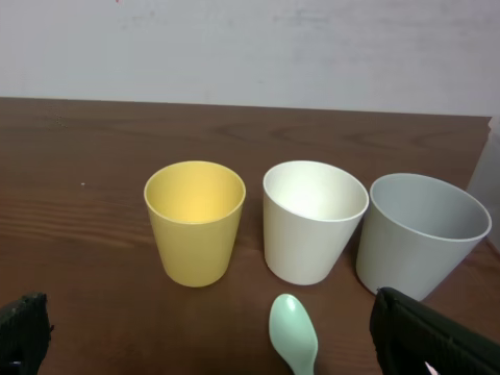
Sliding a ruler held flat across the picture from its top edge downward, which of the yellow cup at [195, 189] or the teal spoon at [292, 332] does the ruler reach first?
The yellow cup
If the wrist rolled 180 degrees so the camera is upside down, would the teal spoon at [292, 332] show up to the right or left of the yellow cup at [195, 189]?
Left
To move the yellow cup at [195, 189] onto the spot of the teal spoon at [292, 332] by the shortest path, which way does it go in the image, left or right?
Right
